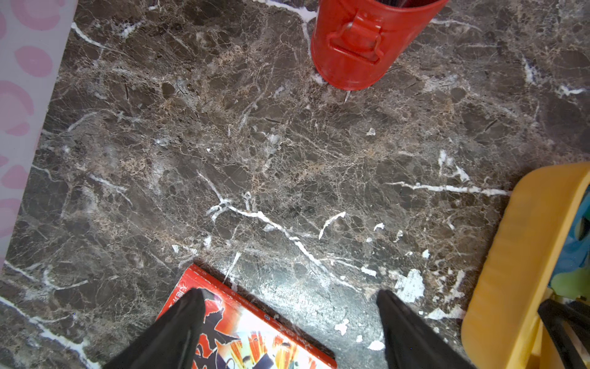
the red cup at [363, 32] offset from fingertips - 0.049 m right, then 0.110 m up, then 0.102 m forward
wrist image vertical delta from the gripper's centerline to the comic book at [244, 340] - 0.162 m down
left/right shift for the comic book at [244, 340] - 0.050 m left
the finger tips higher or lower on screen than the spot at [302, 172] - lower
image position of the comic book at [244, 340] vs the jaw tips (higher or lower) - lower
